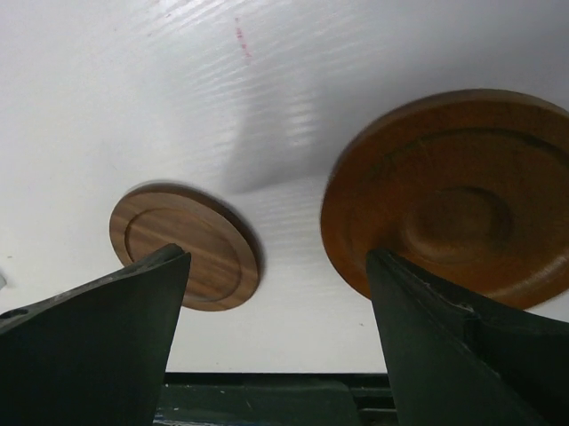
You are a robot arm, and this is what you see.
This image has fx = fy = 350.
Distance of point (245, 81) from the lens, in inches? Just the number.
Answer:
5.3
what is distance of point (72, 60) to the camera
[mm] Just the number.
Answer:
146
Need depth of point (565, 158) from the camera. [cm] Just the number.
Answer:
11.7
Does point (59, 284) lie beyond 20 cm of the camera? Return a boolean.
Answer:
true
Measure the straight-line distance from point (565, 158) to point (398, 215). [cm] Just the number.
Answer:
5.9
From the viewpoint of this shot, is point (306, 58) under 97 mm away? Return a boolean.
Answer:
false
